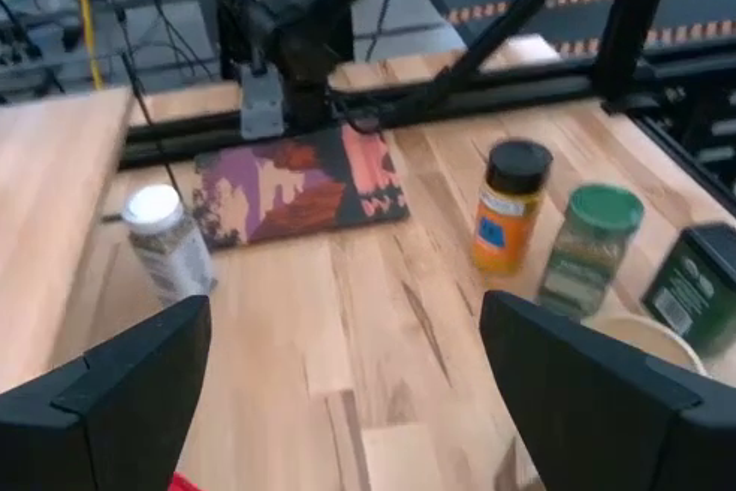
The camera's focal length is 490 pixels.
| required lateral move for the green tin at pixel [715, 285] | right |
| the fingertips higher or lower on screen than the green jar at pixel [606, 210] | lower |
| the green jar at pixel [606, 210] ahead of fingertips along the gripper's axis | 7.9 inches |
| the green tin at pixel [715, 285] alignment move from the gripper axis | 9.7 inches to the right and 3.2 inches down |
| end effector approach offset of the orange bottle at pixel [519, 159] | 9.8 inches |
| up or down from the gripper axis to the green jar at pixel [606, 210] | down |
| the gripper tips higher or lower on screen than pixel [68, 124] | lower |
